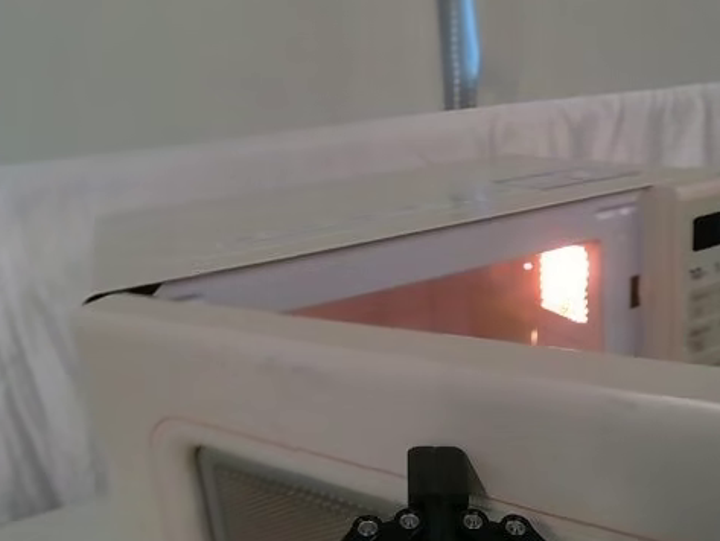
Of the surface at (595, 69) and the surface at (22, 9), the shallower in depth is the surface at (22, 9).
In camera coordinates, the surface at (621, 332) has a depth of 15 inches.
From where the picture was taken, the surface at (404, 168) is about 27 inches away.
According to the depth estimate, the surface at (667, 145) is 32 inches from the camera.
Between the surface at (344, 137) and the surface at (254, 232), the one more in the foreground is the surface at (254, 232).
